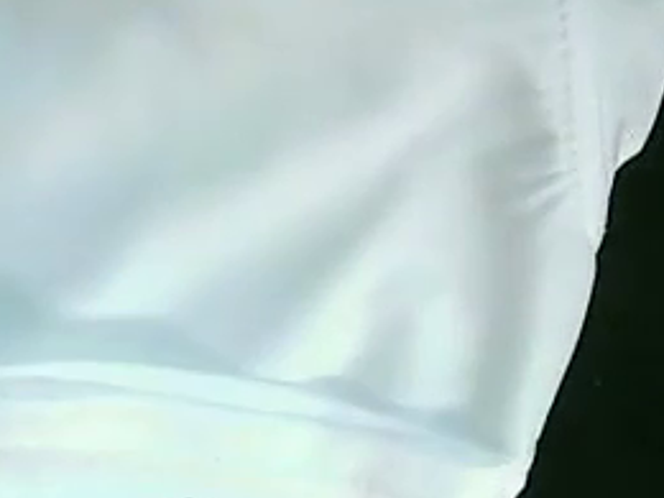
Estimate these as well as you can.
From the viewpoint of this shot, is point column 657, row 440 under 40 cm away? Yes.
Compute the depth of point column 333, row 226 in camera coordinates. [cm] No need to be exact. It's 24 cm away.
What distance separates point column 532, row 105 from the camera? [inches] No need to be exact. I'd estimate 9 in.
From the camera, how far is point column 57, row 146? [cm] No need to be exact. Close to 23 cm.
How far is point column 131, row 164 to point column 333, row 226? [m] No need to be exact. It's about 0.04 m.
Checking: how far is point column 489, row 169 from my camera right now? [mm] Maybe 241 mm.
